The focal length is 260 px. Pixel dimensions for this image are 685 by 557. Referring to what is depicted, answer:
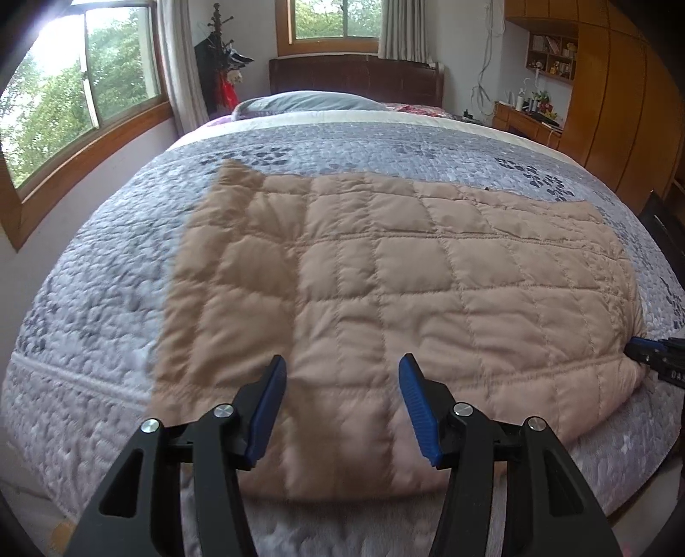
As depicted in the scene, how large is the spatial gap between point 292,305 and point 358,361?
0.168 ft

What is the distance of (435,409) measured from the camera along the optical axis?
76 millimetres

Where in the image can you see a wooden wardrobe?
(621, 99)

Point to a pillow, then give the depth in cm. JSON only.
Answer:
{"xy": [308, 101], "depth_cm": 87.0}

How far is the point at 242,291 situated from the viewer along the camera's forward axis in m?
0.14

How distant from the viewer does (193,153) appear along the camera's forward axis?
18.34 inches

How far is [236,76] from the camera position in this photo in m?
1.60

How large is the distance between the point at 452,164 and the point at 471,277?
1.083 feet

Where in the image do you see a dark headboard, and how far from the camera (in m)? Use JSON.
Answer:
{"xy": [355, 79], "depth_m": 1.991}

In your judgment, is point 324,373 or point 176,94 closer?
point 324,373

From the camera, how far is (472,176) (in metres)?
0.36

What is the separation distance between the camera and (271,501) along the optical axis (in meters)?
0.11

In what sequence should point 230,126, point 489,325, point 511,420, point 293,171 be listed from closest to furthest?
point 511,420, point 489,325, point 293,171, point 230,126

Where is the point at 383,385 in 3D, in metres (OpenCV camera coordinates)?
(0.020, 0.045, 0.122)

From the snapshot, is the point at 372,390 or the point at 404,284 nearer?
the point at 372,390

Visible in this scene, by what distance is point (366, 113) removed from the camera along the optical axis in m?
0.64

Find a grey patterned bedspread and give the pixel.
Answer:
(99, 279)

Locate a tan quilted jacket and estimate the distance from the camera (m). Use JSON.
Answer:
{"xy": [385, 279], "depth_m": 0.162}

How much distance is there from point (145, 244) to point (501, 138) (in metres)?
0.89

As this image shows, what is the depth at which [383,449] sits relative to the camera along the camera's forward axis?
0.343 feet

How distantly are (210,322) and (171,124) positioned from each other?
2.04 metres

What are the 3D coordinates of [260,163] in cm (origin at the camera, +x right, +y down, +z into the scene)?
(-13.6, -21.5, 38.6)
